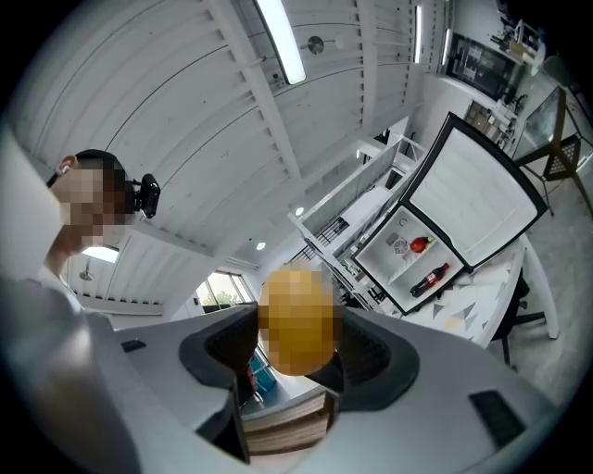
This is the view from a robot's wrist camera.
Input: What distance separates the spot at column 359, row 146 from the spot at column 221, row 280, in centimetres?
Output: 608.9 cm
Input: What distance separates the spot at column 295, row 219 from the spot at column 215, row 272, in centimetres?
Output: 517.6 cm
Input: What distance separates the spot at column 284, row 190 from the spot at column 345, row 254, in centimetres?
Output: 133.9 cm
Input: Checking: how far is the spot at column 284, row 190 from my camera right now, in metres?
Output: 2.175 m
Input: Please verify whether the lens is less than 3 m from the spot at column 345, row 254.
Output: yes
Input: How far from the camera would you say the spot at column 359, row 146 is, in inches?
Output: 87.1 in
